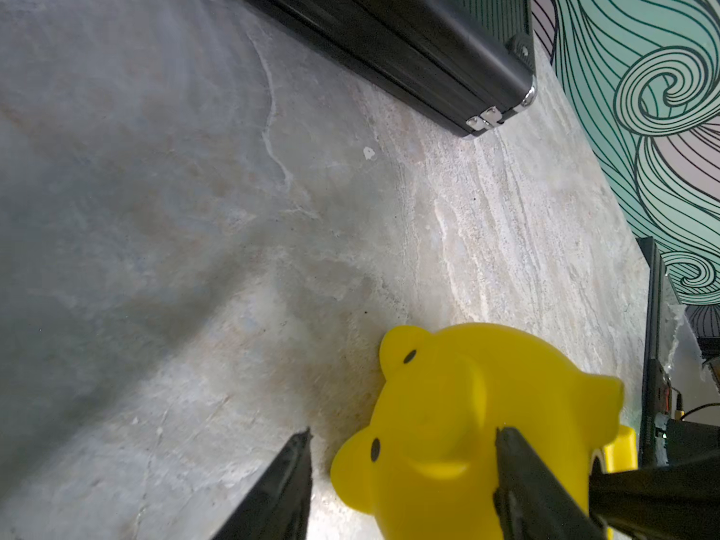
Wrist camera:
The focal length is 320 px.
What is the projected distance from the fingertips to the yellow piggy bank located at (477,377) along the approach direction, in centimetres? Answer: 2.1 cm.
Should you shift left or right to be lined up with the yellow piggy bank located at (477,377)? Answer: Right.
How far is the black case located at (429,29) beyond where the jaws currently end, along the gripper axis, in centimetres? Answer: 14.1 cm.
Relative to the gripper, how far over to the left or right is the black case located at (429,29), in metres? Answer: 0.015 m right.
